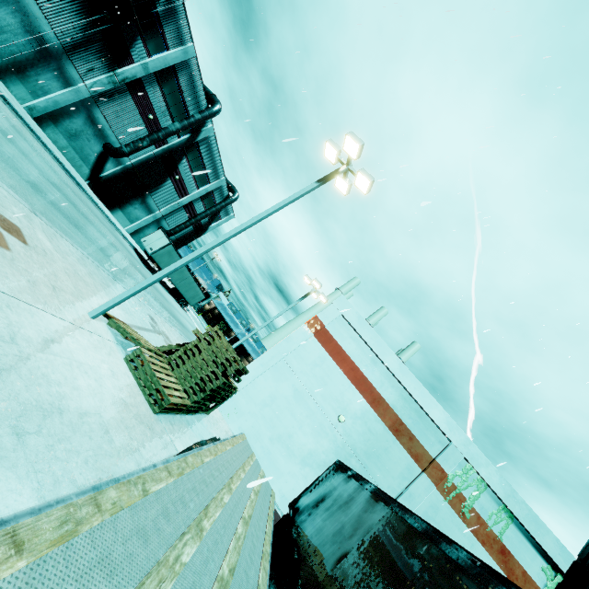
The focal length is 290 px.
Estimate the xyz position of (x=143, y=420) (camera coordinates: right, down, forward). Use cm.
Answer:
(-374, 311, 728)

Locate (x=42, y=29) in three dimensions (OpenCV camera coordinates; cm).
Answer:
(-1749, -1839, 2047)

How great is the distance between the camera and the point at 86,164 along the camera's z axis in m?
28.8

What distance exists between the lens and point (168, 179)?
118 feet

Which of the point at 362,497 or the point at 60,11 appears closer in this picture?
the point at 362,497

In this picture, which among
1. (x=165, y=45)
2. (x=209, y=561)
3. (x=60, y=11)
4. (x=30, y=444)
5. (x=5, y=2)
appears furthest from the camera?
(x=165, y=45)

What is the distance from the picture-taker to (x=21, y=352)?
187 inches

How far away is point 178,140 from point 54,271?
99.7 feet

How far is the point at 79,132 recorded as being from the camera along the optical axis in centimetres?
2650

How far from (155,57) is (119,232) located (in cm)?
1649

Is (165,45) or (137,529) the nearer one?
(137,529)

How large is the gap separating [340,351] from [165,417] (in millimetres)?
12828

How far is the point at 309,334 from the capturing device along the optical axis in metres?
19.7

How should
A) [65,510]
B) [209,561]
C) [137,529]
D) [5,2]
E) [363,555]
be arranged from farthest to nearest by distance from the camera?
1. [5,2]
2. [363,555]
3. [209,561]
4. [137,529]
5. [65,510]

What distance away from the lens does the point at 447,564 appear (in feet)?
13.7

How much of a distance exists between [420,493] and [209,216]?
4251cm

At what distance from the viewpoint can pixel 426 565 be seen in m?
4.43

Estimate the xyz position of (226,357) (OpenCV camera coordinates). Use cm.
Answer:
(-268, 250, 1169)

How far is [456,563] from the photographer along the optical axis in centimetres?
408

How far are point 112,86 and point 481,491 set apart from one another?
39988mm

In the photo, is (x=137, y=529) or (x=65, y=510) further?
(x=137, y=529)

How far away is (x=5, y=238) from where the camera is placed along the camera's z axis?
664 centimetres

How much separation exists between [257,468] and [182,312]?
3656 centimetres
